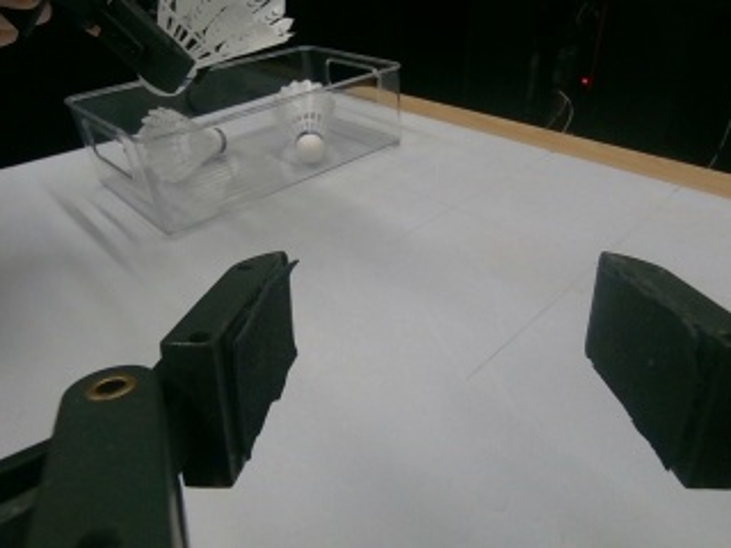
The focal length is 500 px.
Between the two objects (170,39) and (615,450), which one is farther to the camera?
(170,39)

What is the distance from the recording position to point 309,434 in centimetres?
22.5

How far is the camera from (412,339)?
26.9 centimetres

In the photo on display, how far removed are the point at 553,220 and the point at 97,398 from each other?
0.344m

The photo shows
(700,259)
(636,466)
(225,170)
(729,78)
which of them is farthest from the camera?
(729,78)

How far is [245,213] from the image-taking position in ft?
1.319

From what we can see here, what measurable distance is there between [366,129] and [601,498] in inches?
14.46

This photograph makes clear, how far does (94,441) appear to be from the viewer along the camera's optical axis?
59 millimetres

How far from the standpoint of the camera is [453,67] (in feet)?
4.572

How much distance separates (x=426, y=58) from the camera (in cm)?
130.4

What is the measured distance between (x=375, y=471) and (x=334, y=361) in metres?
0.068

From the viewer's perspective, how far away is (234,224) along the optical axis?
1.278 ft

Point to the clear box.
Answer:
(250, 126)

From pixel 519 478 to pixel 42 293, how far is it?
31.1cm

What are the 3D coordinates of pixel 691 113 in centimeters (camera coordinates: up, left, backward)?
(49.1, -99.2, -143.6)

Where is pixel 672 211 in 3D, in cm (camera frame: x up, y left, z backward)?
(4.7, -23.0, -35.5)

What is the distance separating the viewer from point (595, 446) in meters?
0.205

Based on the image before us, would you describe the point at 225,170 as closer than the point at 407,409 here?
No
